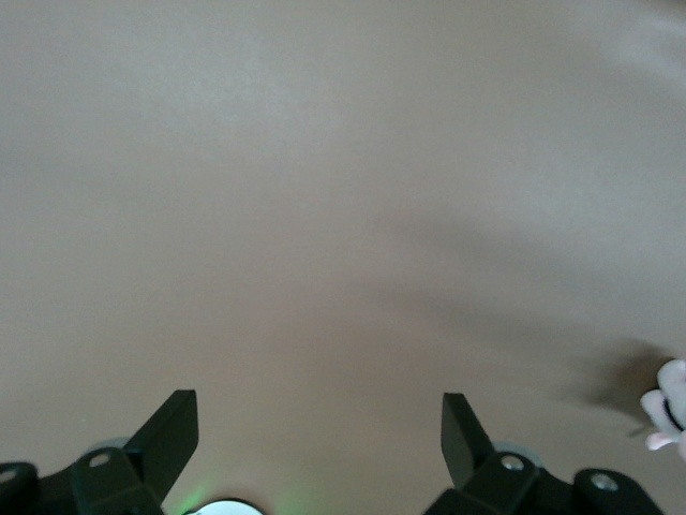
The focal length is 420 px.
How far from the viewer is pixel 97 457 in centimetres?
10.7

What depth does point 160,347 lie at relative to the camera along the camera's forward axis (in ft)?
2.04

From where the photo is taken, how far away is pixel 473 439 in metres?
0.12

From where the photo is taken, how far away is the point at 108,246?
0.59m

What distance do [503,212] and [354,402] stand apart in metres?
0.35

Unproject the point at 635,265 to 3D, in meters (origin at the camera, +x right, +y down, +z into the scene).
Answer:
(0.399, 0.005, 0.568)

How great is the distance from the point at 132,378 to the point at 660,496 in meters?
0.85

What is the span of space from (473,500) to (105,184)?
0.62 metres

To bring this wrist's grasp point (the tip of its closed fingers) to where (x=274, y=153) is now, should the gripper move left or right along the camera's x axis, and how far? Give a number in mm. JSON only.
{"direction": "left", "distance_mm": 84}

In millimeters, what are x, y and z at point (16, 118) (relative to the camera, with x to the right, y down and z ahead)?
(-437, -190, 547)

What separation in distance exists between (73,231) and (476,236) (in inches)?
22.19

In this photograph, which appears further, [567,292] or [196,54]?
[567,292]

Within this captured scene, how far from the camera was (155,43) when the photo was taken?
51.8 cm

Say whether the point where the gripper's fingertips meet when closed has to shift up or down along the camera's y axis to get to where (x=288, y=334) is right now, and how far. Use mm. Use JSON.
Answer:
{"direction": "down", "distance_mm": 44}

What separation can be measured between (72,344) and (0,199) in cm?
23.0

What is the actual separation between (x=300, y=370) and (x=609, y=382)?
1.512 ft

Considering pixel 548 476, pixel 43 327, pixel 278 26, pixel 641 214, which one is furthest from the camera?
pixel 43 327

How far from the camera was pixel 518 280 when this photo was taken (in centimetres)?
57.9

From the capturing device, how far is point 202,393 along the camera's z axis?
0.64 metres

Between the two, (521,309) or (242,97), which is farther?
(521,309)

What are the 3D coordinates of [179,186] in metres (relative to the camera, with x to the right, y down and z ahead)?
(-0.226, -0.103, 0.562)

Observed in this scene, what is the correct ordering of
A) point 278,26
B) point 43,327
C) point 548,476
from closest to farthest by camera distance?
point 548,476
point 278,26
point 43,327

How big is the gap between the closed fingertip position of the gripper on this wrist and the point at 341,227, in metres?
0.42

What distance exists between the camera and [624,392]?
61.7cm

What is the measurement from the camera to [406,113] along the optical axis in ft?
1.73

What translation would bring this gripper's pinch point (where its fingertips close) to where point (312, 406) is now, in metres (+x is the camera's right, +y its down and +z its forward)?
(-0.042, 0.159, 0.474)

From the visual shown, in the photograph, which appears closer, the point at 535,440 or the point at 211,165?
the point at 211,165
